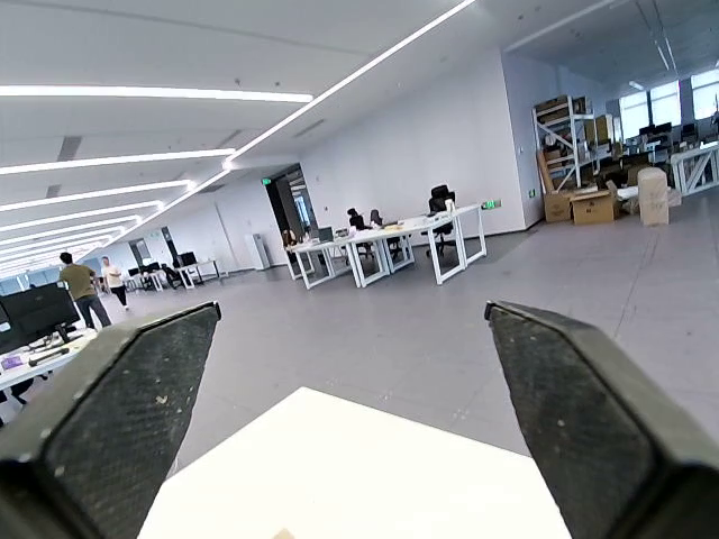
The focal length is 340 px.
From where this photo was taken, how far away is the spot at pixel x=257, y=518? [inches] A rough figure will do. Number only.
20
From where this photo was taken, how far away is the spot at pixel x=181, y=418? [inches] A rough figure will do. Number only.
3
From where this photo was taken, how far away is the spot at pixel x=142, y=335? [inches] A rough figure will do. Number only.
3
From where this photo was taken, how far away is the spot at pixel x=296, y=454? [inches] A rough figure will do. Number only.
24
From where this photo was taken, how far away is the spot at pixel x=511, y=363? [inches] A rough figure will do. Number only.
3
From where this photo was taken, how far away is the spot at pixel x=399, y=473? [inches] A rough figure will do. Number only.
20
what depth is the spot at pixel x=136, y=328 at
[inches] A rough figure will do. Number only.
3
